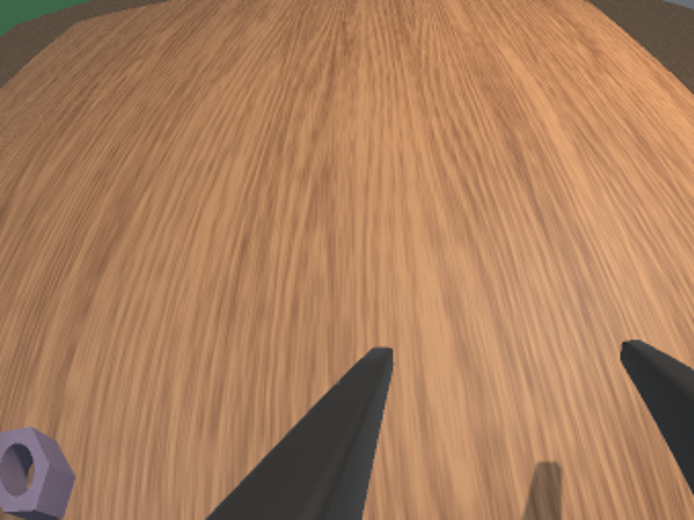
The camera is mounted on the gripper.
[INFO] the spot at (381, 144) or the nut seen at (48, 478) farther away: the spot at (381, 144)
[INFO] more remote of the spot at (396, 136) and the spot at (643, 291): the spot at (396, 136)
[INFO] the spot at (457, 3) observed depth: 16.2 inches
